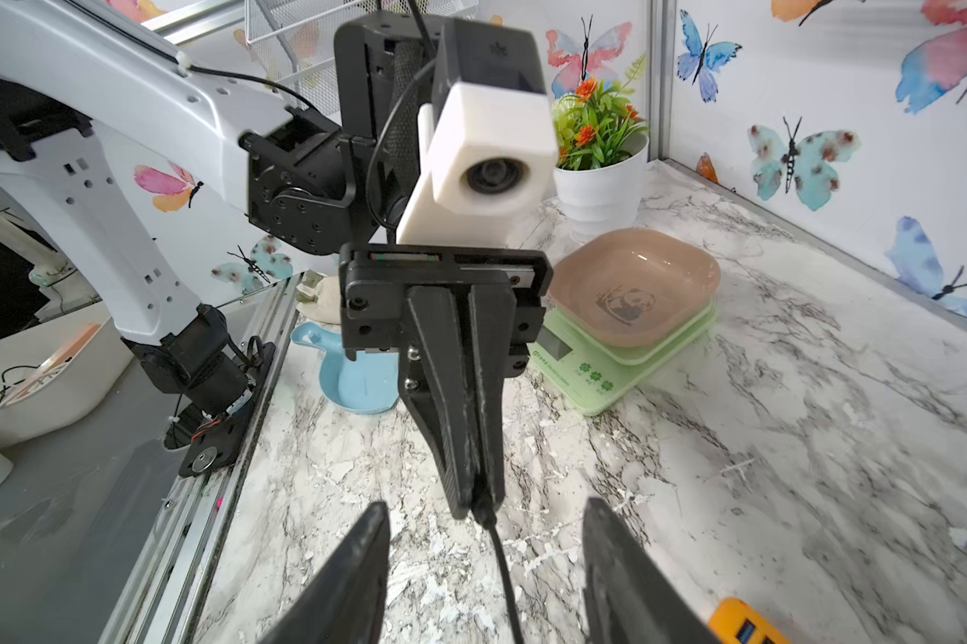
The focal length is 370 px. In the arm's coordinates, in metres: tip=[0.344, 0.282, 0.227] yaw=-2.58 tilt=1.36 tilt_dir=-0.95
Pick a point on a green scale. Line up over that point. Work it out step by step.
Green scale: at (596, 363)
Where the gripper would land: below the picture
Gap right in the picture ≈ 0.073 m
Gap up in the picture ≈ 0.214 m
Picture right, in the arm's axes = (cos(yaw), sin(yaw)) = (cos(-2.58), sin(-2.58)) = (-0.846, -0.533)
Picture up, in the arm's axes = (-sin(yaw), cos(yaw)) = (0.533, -0.846)
Move = gap right × picture right + gap up × picture up = 0.073 × (-0.846, -0.533) + 0.214 × (0.533, -0.846) = (0.052, -0.220) m
New position = tip + move = (0.344, 0.282) + (0.052, -0.220) = (0.396, 0.062) m
Length of the move = √(0.052² + (-0.220)²) = 0.226 m
Lined up already (within 0.02 m)? 0.226 ≥ 0.02, so no
